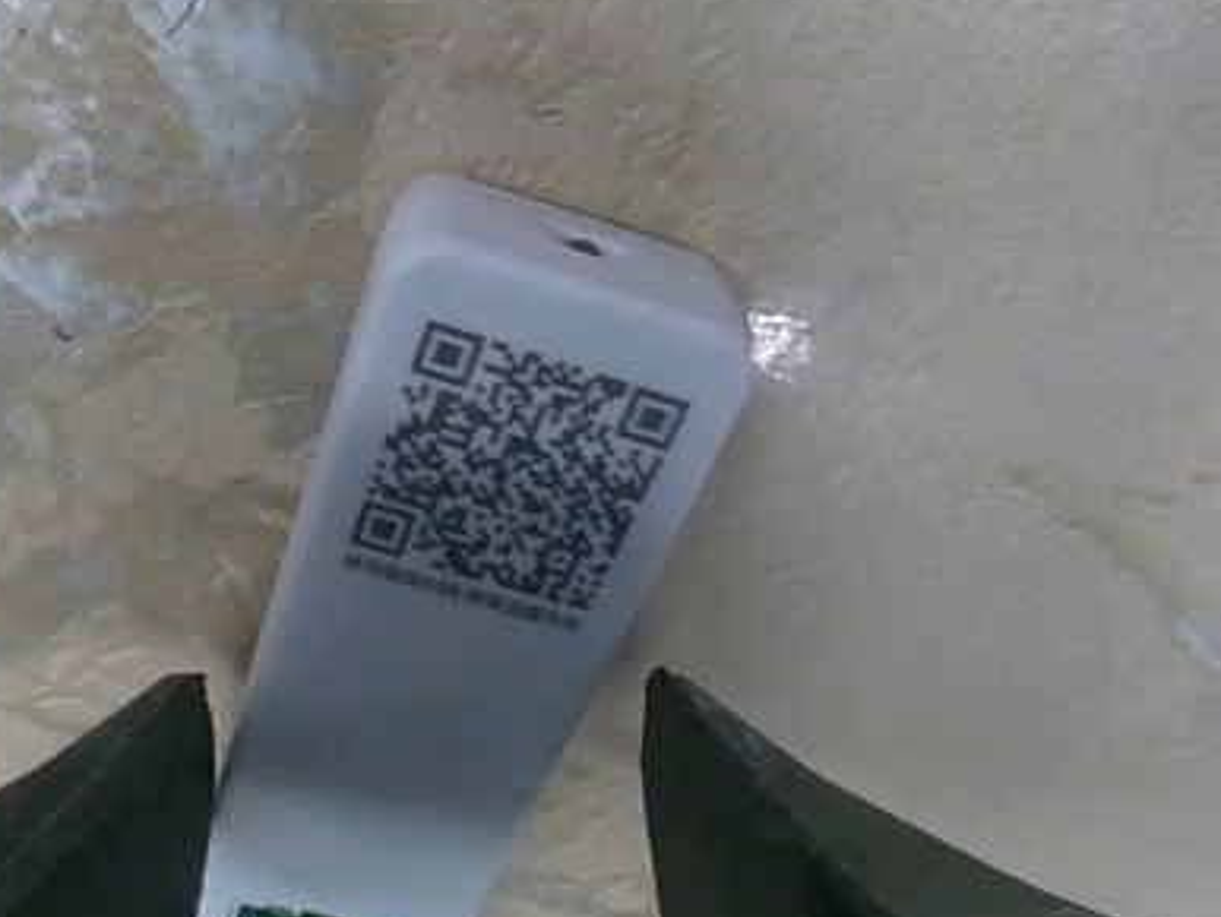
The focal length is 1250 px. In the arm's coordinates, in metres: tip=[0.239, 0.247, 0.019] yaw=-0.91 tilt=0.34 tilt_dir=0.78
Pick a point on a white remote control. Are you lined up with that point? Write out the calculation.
White remote control: pixel (542, 393)
Where the gripper would land: (424, 703)
Error right in the image ≈ 0.012 m
Error up in the image ≈ 0.046 m
Image right, in the arm's axes = (cos(yaw), sin(yaw)) = (cos(-0.91), sin(-0.91)) = (0.614, -0.790)
Image up, in the arm's axes = (-sin(yaw), cos(yaw)) = (0.790, 0.614)
Move = error right * image right + error up * image up = 0.012 * (0.614, -0.790) + 0.046 * (0.790, 0.614) = (0.044, 0.019) m
New position = tip + move = (0.239, 0.247) + (0.044, 0.019) = (0.283, 0.266) m
Length of the move = sqrt(0.044^2 + 0.019^2) = 0.048 m
Lined up (within 0.02 m)? 0.048 >= 0.02, so no
